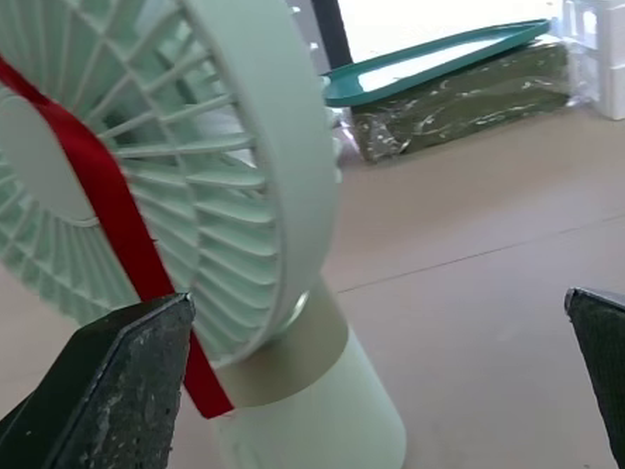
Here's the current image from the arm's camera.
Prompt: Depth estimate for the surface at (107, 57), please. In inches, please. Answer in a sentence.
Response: In camera coordinates, the surface at (107, 57) has a depth of 4.9 in.

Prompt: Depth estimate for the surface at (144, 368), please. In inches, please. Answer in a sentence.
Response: In camera coordinates, the surface at (144, 368) has a depth of 3.1 in.

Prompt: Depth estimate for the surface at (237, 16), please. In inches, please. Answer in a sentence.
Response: In camera coordinates, the surface at (237, 16) has a depth of 4.4 in.

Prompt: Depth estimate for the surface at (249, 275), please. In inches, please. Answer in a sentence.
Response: In camera coordinates, the surface at (249, 275) has a depth of 5.5 in.

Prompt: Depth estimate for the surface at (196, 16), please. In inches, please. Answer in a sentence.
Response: In camera coordinates, the surface at (196, 16) has a depth of 4.2 in.

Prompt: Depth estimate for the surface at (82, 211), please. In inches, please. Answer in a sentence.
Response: In camera coordinates, the surface at (82, 211) has a depth of 6.2 in.

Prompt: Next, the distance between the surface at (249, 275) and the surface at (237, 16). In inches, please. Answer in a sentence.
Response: Going straight from the surface at (249, 275) to the surface at (237, 16) covers 2.3 in.

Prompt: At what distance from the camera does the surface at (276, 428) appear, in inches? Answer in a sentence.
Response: The depth of the surface at (276, 428) is 7.9 in.

